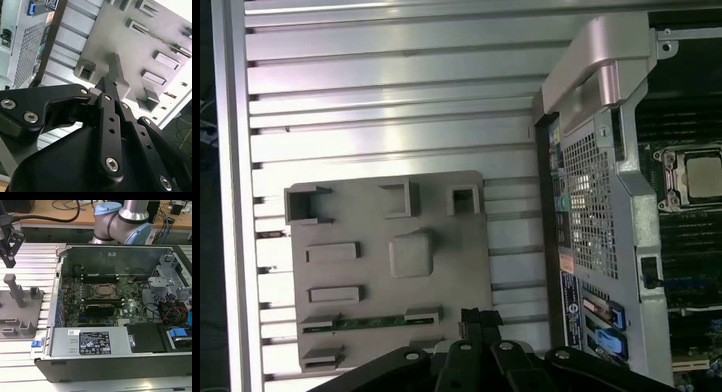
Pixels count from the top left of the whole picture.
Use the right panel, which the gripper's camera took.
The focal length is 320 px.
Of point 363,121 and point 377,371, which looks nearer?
point 377,371

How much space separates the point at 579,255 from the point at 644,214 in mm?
101

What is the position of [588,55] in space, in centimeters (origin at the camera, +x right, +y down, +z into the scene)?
(8.7, -9.8, 21.7)

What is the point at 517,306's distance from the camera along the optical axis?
14.46 inches

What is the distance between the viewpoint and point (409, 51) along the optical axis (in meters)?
0.375

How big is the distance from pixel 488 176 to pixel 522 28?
0.179 m

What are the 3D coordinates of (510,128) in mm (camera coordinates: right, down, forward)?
(59, -83, 374)

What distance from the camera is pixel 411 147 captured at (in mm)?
371

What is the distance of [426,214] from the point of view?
361 millimetres

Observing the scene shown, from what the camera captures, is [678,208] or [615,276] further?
[678,208]

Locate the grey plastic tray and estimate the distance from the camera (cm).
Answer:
(452, 270), 36.1 cm

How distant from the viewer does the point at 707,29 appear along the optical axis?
209 mm

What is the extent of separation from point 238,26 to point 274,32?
0.042 meters

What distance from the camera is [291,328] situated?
1.184 feet

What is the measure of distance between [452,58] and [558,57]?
0.124 m

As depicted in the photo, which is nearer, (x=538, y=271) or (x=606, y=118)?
(x=606, y=118)

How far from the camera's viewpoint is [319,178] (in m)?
0.367

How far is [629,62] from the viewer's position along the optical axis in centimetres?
20.9
